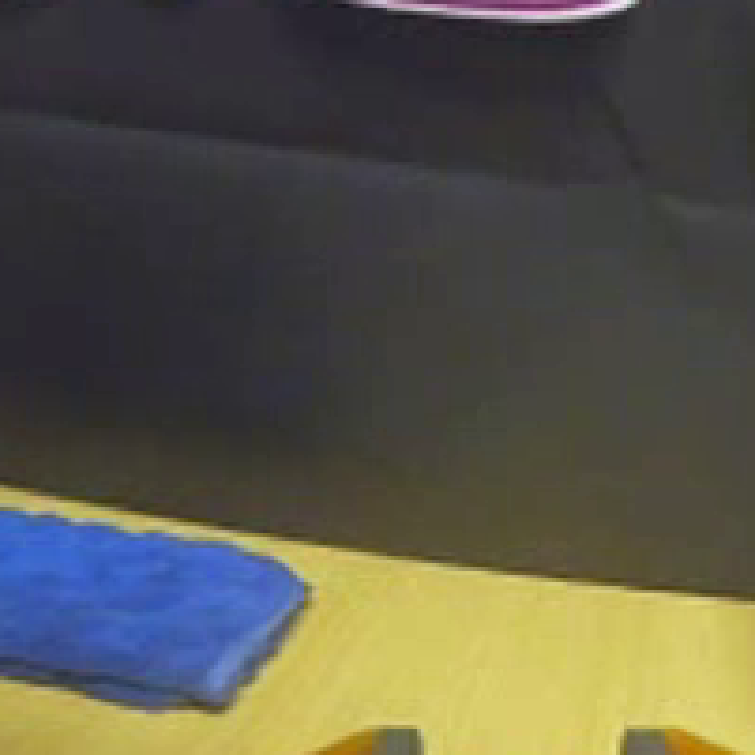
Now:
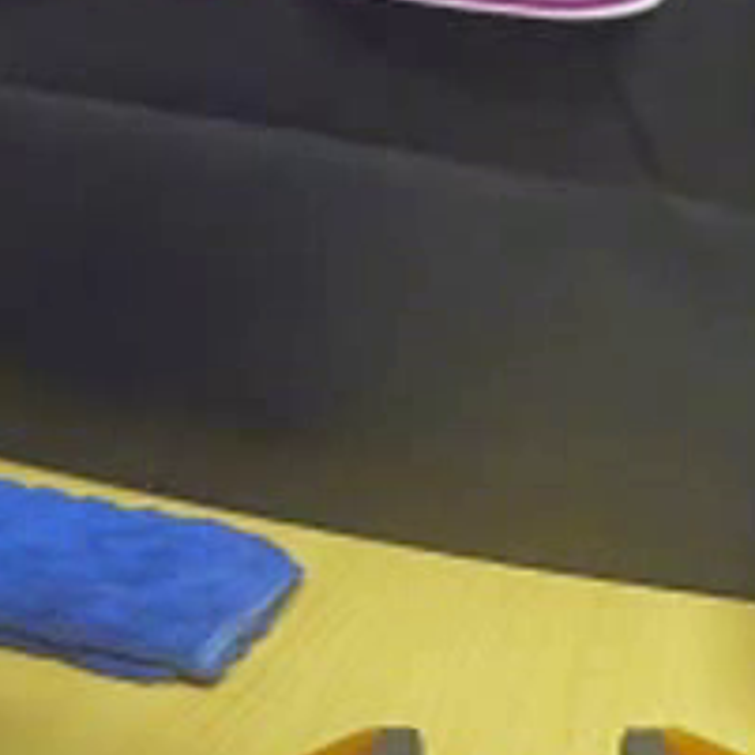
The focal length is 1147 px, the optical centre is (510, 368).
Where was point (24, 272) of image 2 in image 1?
[10, 298]
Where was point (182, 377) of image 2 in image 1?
[175, 398]
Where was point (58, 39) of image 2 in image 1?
[31, 59]
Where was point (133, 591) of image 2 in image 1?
[139, 617]
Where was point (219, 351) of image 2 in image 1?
[211, 370]
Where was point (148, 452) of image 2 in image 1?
[145, 475]
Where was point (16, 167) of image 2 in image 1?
out of view
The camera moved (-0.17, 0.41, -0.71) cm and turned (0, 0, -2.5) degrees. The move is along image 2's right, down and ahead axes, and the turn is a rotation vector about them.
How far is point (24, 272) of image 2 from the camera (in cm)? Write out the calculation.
Same point in image 1: (10, 298)
Lens distortion: too large to triangulate
Depth by eye ≈ 53.7 cm
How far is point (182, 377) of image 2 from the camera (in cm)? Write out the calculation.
Same point in image 1: (175, 398)
Lens distortion: too large to triangulate
Depth by eye ≈ 54.7 cm
